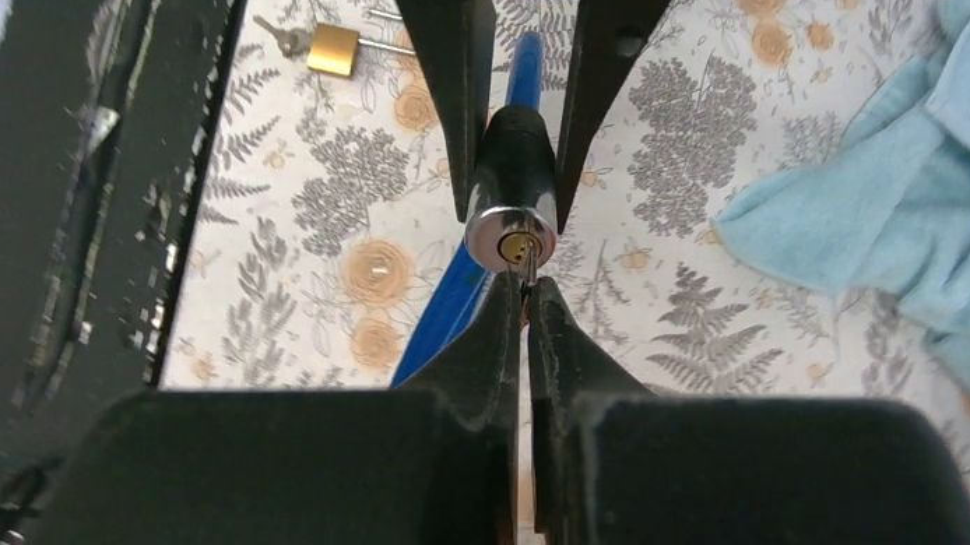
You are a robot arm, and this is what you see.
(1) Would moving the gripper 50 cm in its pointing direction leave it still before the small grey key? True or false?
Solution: false
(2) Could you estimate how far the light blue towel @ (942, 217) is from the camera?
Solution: 38.1 cm
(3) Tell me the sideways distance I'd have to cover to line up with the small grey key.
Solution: 14.5 cm to the left
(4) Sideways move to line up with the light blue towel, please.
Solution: 26.3 cm to the right
